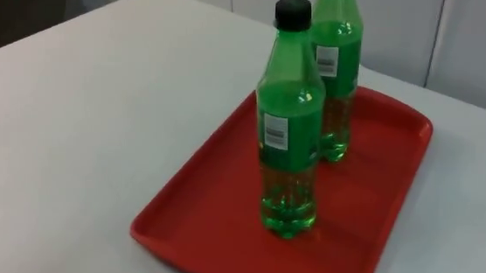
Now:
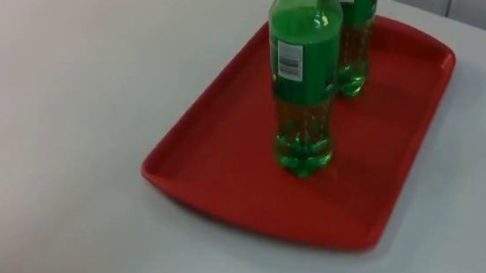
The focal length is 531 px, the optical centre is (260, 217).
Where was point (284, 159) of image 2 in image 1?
[269, 221]
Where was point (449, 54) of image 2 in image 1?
[427, 124]
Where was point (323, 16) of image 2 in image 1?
[307, 93]
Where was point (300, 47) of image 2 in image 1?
[285, 119]
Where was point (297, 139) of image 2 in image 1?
[282, 202]
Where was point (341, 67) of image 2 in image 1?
[324, 135]
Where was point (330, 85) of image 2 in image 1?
[314, 153]
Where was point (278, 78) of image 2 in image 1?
[264, 146]
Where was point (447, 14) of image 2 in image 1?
[425, 85]
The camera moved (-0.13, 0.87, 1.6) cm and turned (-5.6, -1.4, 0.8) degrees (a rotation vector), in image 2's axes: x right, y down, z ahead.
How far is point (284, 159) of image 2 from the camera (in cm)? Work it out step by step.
Same point in image 1: (269, 221)
Lens distortion: small
With the camera's turn undone = (269, 221) rotated by (5.6, 1.4, -0.8) degrees = (282, 169)
Shift in y = 169 - 159 = 10 px
Pixels from centre = 169 - 217 = -48 px
Depth = (focal length * move down - pixels from centre * move ahead) / shift = (531 * 0.87 - (-48) * 1.6) / 10 = (461.97 - (-76.8)) / 10 = 538.77 / 10 = 53.9 cm
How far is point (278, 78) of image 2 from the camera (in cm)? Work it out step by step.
Same point in image 1: (264, 146)
Lens distortion: small
With the camera's turn undone = (264, 146) rotated by (5.6, 1.4, -0.8) degrees = (276, 92)
Shift in y = 92 - 78 = 14 px
Pixels from centre = 92 - 217 = -125 px
Depth = (focal length * move down - pixels from centre * move ahead) / shift = (531 * 0.87 - (-125) * 1.6) / 14 = (461.97 - (-200)) / 14 = 661.97 / 14 = 47.3 cm
